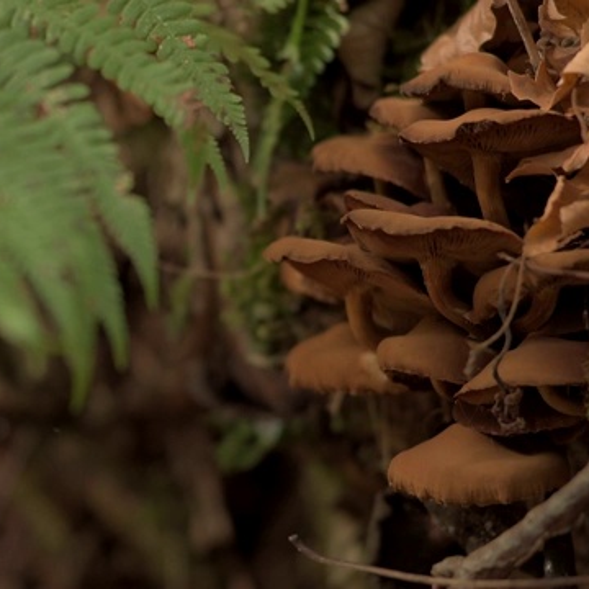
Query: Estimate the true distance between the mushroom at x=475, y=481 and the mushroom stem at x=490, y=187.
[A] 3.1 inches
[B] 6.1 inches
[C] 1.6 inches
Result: A
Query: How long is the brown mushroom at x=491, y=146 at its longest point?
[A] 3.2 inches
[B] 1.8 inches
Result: B
